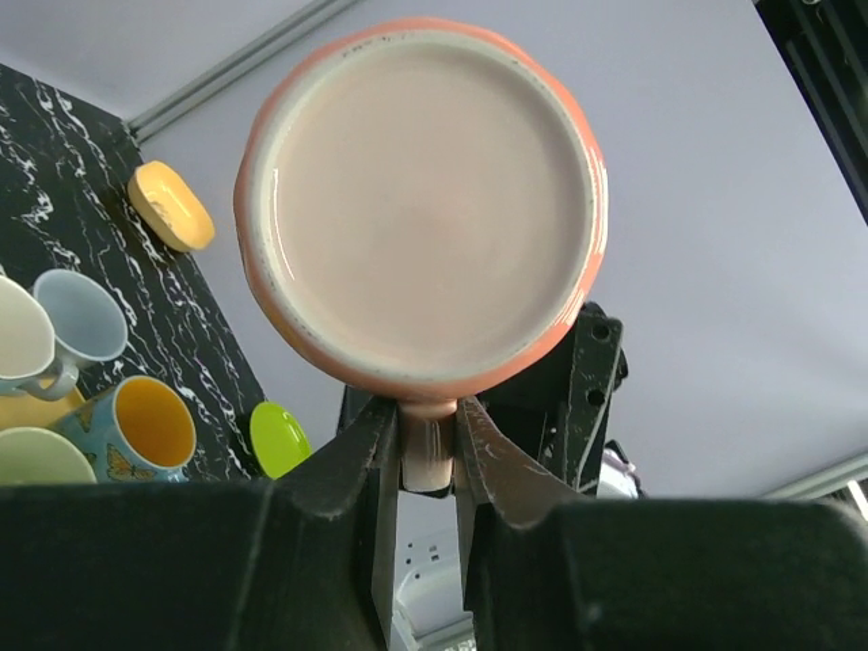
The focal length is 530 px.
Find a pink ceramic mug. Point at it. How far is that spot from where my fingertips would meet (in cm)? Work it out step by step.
Where the fingertips would meet: pixel (429, 399), depth ≈ 14.9 cm
Pink ceramic mug: pixel (423, 195), depth ≈ 11.2 cm
Forward = object depth - fingertip depth = 11.2 - 14.9 = -3.7 cm
Right of the fingertips ≈ -0.1 cm
Down from the fingertips ≈ -4.8 cm
Distance = sqrt(forward^2 + right^2 + down^2) = sqrt((-3.7)^2 + (-0.1)^2 + (-4.8)^2) = 6.1 cm
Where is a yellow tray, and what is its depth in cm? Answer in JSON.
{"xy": [22, 410], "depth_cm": 45.5}
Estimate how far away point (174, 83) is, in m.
0.868
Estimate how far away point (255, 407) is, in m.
0.775
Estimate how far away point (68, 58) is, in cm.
71.5
